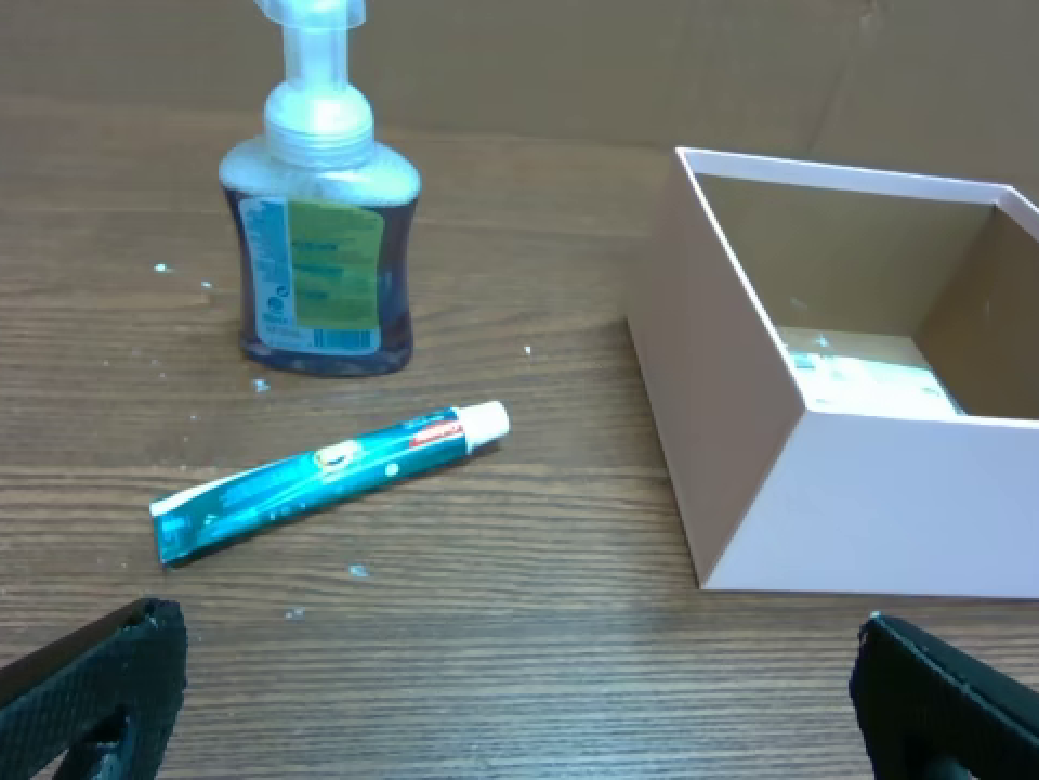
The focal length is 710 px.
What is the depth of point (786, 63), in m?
0.579
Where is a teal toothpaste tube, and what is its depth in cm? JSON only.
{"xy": [256, 499], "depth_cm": 26.9}
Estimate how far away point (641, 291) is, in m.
0.383
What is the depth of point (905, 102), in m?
0.611
